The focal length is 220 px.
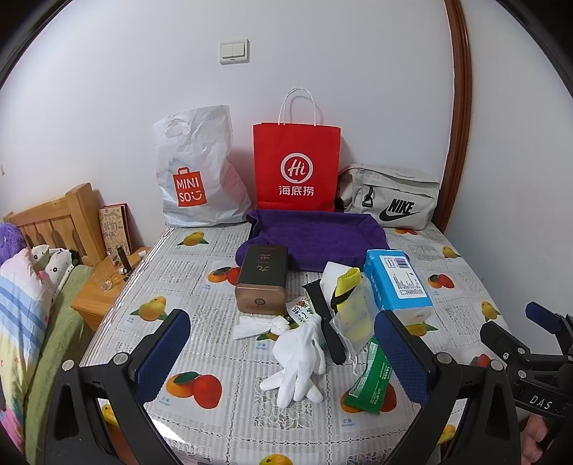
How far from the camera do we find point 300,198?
0.609m

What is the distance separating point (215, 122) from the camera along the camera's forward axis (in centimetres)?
43.4

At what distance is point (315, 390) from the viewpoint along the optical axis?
0.819ft

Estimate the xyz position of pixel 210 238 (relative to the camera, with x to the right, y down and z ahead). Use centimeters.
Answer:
(-19.1, -2.6, 55.5)

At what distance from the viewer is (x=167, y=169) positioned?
48.7 centimetres

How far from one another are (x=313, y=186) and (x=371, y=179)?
6.97 inches

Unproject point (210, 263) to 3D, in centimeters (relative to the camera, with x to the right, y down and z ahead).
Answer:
(-16.3, 3.4, 47.3)

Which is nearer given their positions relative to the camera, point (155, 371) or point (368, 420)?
point (155, 371)

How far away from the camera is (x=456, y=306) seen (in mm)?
361

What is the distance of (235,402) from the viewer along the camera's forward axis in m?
0.236

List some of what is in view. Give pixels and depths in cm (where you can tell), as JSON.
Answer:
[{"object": "blue tissue pack", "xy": [396, 283], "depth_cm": 34.9}, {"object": "Miniso bag", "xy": [197, 172], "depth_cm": 47.8}, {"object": "brown box", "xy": [263, 278], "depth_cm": 35.2}, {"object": "bed", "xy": [24, 304]}, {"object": "black strap", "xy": [323, 322], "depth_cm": 31.8}, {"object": "red paper bag", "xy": [296, 164], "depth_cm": 55.2}]

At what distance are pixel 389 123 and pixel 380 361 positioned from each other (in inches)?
27.35

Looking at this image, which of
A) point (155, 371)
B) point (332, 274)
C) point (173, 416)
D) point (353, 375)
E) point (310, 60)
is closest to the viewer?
point (155, 371)

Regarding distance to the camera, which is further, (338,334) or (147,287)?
(147,287)

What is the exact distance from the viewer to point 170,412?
207 millimetres

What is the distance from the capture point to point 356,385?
0.841ft

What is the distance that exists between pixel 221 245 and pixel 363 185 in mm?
433

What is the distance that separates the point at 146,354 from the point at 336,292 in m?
0.274
